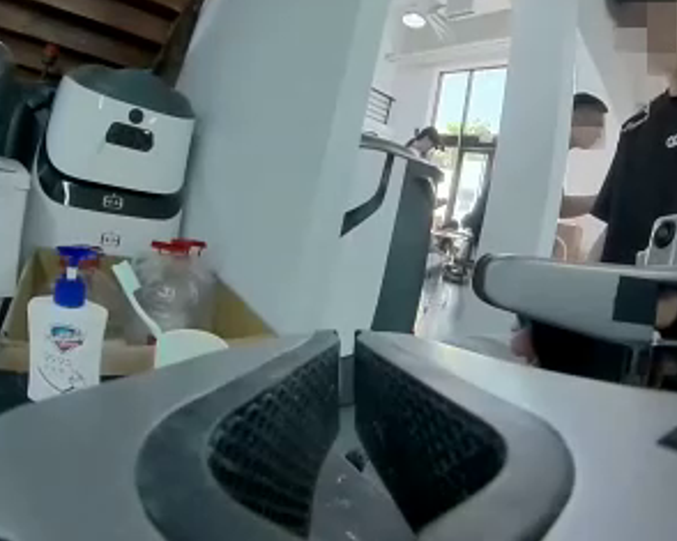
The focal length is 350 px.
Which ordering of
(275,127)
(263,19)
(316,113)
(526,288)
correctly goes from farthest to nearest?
(263,19) → (275,127) → (316,113) → (526,288)

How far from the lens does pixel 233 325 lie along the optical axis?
1028 mm

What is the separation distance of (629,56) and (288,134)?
3.104m

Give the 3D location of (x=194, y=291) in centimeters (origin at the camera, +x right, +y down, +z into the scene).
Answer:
(-41.9, 7.4, 101.3)

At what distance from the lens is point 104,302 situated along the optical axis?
84.5cm

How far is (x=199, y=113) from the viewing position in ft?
4.808

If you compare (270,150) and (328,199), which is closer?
(328,199)

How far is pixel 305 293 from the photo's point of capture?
2.755 feet

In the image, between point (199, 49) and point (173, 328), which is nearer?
point (173, 328)

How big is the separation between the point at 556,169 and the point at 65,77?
1832 mm

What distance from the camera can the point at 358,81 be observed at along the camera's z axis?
729 millimetres

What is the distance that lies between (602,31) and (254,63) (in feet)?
8.241

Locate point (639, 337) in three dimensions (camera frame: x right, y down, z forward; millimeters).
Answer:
(127, 37, 129)

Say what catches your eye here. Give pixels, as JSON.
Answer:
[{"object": "toothbrush", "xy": [130, 288]}, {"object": "cup", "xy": [194, 348]}]

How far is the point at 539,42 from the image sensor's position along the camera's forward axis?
1053 mm

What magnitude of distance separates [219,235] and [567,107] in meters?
1.379

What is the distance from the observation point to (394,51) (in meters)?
4.385

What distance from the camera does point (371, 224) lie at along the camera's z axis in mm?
1243
